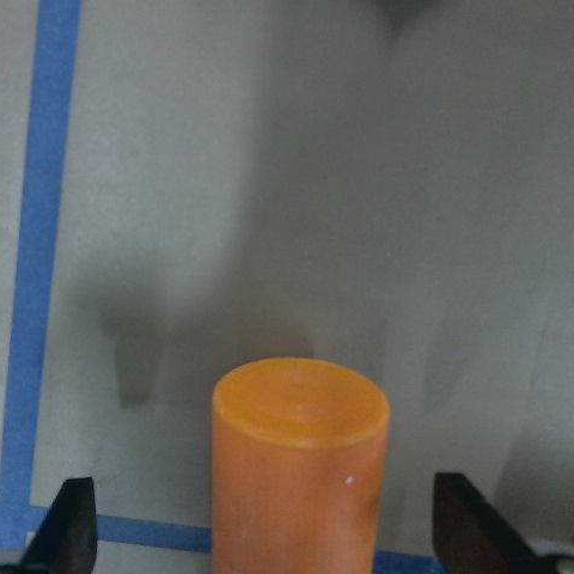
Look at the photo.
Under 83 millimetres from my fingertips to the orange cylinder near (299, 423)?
yes
